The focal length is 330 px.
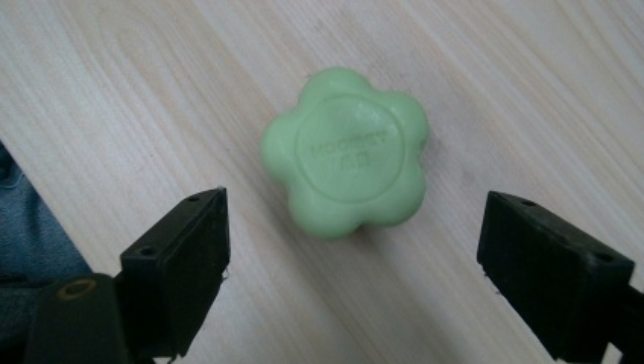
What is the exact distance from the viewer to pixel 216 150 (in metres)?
0.151

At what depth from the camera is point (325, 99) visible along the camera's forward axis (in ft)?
0.397

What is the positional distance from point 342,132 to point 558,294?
0.077m

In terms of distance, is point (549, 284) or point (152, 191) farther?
point (152, 191)

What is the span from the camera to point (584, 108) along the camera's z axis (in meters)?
0.160

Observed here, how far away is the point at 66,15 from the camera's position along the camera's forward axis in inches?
6.06

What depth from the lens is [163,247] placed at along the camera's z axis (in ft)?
0.212

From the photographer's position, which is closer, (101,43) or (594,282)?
(594,282)

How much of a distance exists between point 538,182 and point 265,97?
0.444 ft

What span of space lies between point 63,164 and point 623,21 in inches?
10.89

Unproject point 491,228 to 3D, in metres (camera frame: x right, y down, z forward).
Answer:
(0.047, 0.013, 0.091)

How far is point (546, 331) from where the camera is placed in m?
0.071

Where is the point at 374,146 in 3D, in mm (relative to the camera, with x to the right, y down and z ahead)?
(19, -13, 118)

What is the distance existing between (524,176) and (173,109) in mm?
168

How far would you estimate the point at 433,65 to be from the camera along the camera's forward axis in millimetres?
158

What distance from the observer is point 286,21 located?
0.158 m

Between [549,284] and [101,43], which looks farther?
[101,43]

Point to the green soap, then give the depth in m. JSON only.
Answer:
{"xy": [345, 152], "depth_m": 0.117}
